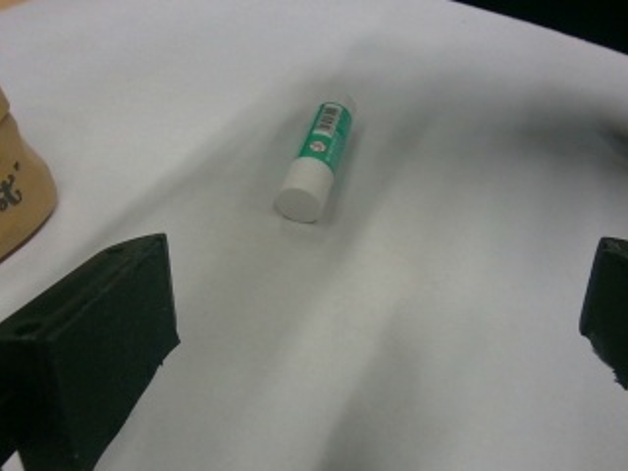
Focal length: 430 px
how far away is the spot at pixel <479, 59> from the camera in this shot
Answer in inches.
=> 14.7 inches
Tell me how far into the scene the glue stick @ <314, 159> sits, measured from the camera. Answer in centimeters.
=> 23.1 centimeters
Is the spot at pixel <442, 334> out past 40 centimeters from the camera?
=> no
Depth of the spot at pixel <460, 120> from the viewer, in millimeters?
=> 311 millimeters
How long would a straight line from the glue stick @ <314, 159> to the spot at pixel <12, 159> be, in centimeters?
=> 13.8 centimeters
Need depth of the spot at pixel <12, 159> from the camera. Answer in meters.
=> 0.193 meters
